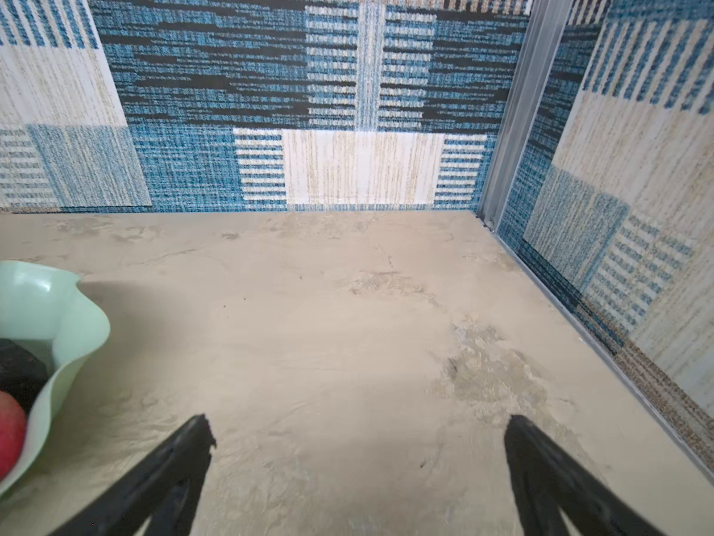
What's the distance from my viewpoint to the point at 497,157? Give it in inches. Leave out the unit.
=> 19.2
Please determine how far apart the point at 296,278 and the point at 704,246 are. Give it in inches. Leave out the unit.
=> 14.6
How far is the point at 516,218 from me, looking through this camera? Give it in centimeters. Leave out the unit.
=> 49.0
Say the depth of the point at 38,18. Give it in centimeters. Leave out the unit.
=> 35.2
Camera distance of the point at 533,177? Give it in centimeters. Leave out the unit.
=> 44.5
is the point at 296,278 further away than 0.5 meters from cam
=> nope
